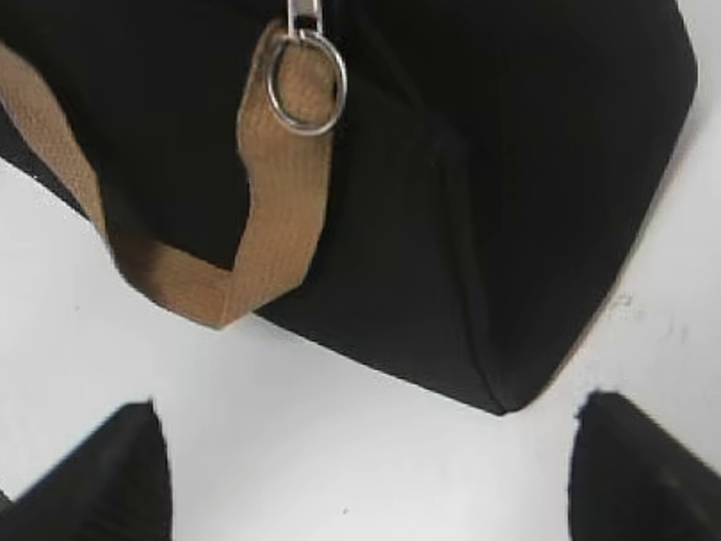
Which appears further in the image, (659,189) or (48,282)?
(48,282)

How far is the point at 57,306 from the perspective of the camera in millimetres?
442

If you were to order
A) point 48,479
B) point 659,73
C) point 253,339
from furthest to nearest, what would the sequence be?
1. point 253,339
2. point 659,73
3. point 48,479

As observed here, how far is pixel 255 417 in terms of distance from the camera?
39.3cm

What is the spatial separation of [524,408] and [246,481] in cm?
12.8

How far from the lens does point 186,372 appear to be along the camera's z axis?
1.343 ft

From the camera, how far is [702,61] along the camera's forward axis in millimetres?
357

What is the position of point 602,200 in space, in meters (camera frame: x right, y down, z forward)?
(0.089, -0.026, 0.322)

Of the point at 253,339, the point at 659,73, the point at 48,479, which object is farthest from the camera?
the point at 253,339

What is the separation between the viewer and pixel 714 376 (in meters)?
0.330

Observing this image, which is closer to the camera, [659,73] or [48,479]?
[48,479]

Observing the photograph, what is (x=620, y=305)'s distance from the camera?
1.142 feet

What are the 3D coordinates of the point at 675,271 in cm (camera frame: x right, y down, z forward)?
(12.5, 0.0, 34.4)

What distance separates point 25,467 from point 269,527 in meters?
0.133

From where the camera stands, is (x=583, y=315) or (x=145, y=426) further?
(x=583, y=315)

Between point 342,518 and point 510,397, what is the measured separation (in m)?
0.090

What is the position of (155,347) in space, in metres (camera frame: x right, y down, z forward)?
(-0.097, 0.037, 0.418)

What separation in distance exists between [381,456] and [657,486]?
0.283 meters

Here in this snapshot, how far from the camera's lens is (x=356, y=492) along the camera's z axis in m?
0.369

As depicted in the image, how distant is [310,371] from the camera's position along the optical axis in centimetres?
38.8

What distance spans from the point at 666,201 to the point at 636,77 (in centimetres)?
6.5

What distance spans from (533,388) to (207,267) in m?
0.138

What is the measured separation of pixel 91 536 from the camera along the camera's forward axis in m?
0.091
